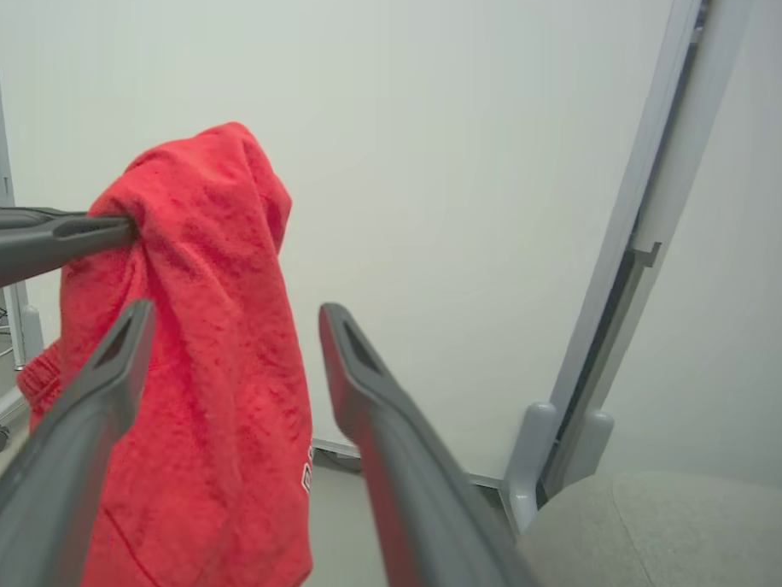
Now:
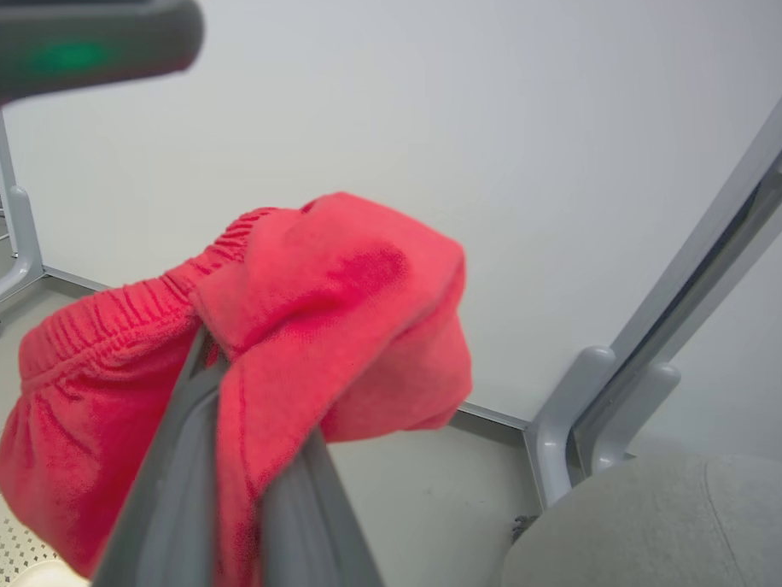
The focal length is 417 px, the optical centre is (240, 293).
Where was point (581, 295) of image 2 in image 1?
[514, 360]
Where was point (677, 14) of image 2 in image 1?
[529, 151]
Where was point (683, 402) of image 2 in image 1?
[623, 443]
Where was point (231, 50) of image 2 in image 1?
hidden
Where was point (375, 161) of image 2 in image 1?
[331, 268]
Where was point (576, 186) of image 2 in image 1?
[487, 275]
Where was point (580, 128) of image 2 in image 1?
[479, 233]
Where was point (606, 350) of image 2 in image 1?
[547, 405]
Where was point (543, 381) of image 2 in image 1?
[503, 439]
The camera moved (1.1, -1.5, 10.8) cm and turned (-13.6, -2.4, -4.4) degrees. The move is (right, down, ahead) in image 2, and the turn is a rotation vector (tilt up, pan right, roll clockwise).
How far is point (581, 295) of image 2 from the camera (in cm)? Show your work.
Match in image 1: (514, 360)
Lens distortion: too large to triangulate
Depth by eye: about 50.5 cm
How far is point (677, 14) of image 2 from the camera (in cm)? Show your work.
Match in image 1: (529, 151)
Lens distortion: too large to triangulate
Depth by eye: about 34.8 cm
